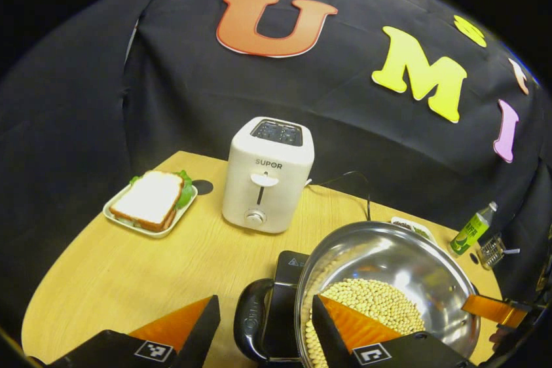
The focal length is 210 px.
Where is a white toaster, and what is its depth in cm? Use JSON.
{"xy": [271, 150], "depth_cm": 24.6}
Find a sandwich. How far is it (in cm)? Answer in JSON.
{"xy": [143, 207], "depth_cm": 26.3}
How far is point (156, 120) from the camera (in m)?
0.494
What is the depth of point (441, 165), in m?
0.511
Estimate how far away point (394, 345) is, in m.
0.066
